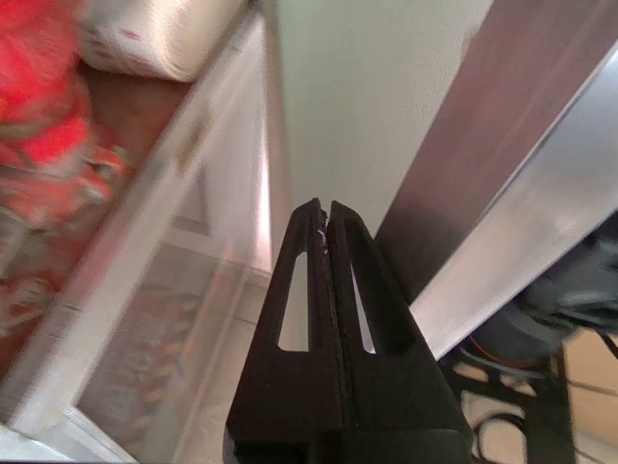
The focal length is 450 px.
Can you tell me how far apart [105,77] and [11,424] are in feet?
1.20

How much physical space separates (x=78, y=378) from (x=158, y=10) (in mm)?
350

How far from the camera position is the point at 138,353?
52.2cm

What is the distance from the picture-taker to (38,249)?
38.5cm

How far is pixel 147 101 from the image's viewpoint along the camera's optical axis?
494mm

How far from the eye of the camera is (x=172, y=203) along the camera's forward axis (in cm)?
51.5

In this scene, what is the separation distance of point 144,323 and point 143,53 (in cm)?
29.6

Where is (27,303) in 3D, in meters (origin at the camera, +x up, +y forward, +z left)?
(-0.059, 0.360, 0.234)

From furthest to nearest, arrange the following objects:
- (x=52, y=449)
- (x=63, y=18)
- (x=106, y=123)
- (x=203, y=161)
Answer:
(x=203, y=161), (x=106, y=123), (x=52, y=449), (x=63, y=18)

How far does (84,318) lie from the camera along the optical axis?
37.4 cm

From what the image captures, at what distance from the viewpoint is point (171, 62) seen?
0.47m

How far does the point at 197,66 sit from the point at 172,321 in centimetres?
34.3

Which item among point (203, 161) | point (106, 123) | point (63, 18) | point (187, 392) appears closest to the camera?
point (63, 18)

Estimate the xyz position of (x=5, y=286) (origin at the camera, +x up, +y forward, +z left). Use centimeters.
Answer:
(-4.5, 36.1, 25.5)

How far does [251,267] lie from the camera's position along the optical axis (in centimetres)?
113.6

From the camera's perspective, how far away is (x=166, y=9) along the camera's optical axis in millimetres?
439

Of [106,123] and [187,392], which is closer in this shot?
[106,123]

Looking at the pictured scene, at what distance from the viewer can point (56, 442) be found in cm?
36.7

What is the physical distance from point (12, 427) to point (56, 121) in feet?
0.75

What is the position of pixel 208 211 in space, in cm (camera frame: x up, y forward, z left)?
(3.1, 67.0, 15.2)

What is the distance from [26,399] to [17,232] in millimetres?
144

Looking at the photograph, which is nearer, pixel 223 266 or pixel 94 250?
pixel 94 250

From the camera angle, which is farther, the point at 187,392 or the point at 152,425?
the point at 187,392
